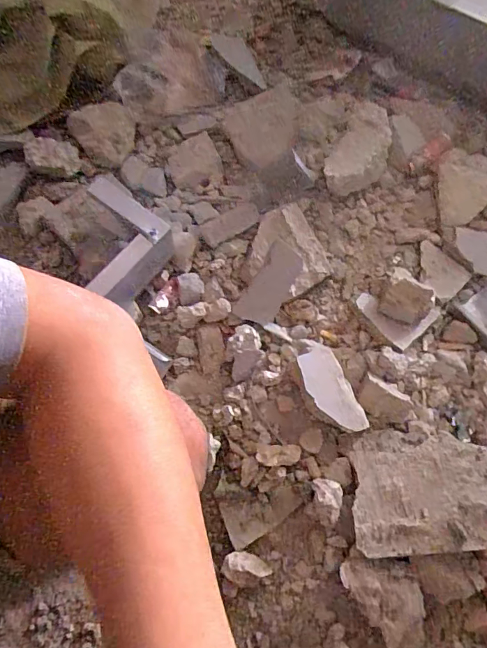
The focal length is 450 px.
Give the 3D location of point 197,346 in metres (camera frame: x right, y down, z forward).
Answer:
(-0.069, 0.034, 0.677)

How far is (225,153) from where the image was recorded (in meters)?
0.77

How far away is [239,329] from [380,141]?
1.346ft

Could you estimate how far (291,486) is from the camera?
0.60 meters

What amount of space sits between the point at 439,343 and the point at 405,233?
7.88 inches

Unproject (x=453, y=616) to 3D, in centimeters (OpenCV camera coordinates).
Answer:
(25.5, 35.4, 54.5)

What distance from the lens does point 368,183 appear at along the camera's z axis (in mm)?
771

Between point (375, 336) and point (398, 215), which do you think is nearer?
point (375, 336)

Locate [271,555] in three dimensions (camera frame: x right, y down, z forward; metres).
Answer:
(0.037, 0.302, 0.587)

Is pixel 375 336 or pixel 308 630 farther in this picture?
pixel 375 336

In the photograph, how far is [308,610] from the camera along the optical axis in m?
0.56

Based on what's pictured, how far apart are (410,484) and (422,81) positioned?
65.0 cm

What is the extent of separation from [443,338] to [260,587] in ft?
1.43

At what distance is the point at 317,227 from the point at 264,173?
0.426ft

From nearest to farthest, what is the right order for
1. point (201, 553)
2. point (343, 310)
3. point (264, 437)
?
point (201, 553), point (264, 437), point (343, 310)

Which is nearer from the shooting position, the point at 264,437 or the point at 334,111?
the point at 264,437

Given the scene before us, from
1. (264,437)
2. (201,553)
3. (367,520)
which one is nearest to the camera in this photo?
(201,553)

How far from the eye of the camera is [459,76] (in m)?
0.74

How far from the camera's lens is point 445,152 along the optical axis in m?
0.78

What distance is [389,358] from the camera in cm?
64.4

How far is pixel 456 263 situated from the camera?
72.9cm

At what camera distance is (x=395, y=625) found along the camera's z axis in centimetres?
52.7

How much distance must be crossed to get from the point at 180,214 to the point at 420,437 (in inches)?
19.76
